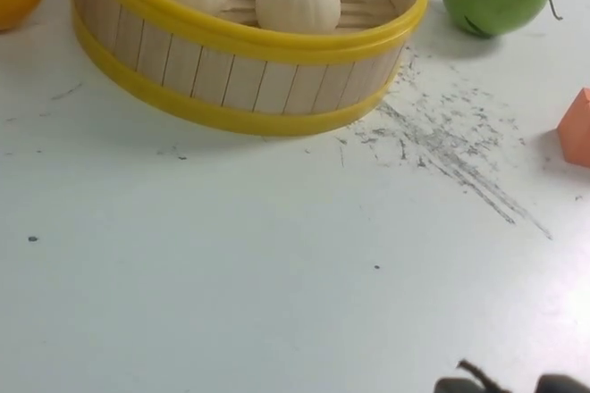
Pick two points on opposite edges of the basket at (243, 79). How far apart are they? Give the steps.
Actual size: about 20.8 cm
Opposite edges: (73, 19), (419, 19)
Apparent size = 419 - 73 = 346 px
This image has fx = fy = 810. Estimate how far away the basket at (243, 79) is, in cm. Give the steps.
Depth = focal length * actual size / apparent size = 810 * 20.8 / 346 = 48.7 cm
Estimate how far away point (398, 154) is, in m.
0.491
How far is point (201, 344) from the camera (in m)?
0.367
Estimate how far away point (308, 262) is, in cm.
41.5
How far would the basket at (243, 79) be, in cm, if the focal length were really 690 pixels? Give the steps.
Depth = focal length * actual size / apparent size = 690 * 20.8 / 346 = 41.5 cm
